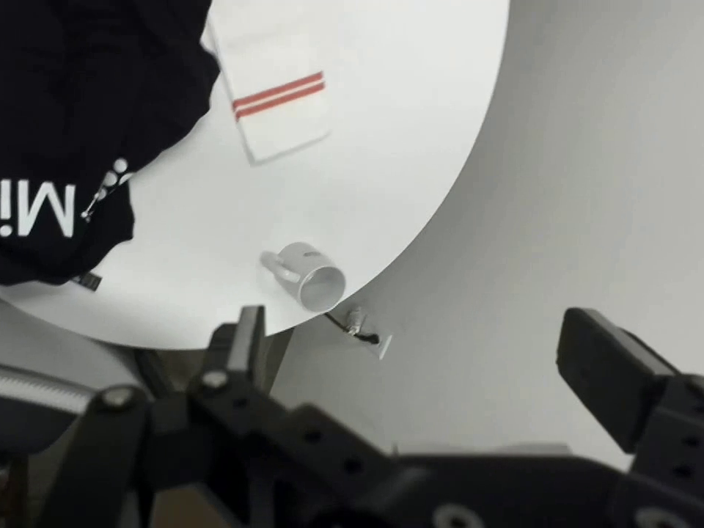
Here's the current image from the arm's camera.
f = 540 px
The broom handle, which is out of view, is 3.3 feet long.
i need the depth for the surface at (x=284, y=351)
Measure in cm.
Answer:
Approx. 165.5 cm.
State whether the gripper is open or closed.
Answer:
The gripper is open.
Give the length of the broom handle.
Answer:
3.3 feet
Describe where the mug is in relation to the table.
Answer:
The mug is lying on the table, near its edge.
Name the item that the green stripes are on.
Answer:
The stripes are red, on a white cloth.
